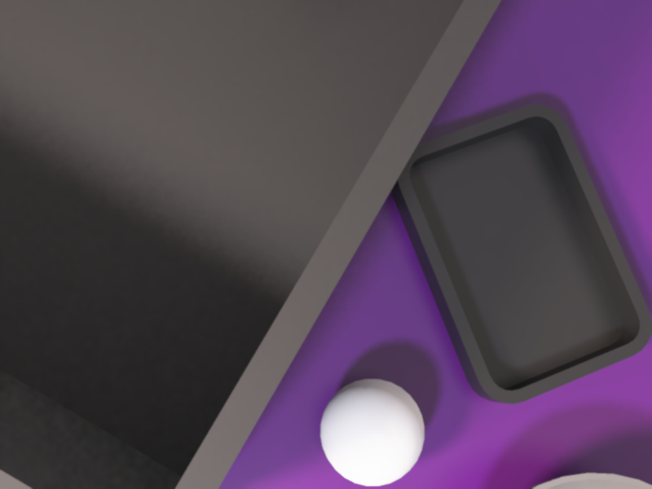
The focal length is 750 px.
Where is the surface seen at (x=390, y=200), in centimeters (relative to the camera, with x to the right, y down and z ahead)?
(4.0, -2.7, 46.1)

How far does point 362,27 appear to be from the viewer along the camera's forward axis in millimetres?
474

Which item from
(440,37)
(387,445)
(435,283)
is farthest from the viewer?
(440,37)

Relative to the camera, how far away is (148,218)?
443 mm

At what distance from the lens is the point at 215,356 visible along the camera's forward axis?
17.08 inches

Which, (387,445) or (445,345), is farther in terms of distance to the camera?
(445,345)

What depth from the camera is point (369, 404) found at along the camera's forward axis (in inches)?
15.32

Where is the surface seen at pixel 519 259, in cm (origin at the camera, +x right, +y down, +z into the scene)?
(11.9, 0.9, 45.9)

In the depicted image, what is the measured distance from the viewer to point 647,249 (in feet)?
1.543

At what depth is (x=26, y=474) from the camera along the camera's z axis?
0.269 m

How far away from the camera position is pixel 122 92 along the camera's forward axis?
45.4cm

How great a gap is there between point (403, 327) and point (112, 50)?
24.4 centimetres

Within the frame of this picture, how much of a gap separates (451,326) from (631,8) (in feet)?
0.815

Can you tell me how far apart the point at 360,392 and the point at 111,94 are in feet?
0.761

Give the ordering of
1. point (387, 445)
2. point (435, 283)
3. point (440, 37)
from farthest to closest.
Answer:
point (440, 37) > point (435, 283) > point (387, 445)

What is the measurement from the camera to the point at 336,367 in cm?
44.2

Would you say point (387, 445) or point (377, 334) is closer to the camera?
point (387, 445)

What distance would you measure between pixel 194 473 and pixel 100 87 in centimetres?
27.4

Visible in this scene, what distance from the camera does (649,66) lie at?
49.1 centimetres

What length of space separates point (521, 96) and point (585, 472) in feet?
0.769

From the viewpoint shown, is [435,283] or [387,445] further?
[435,283]

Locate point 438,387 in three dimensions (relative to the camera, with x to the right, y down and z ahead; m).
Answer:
(0.067, 0.085, 0.445)

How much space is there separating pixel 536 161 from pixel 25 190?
31.0cm
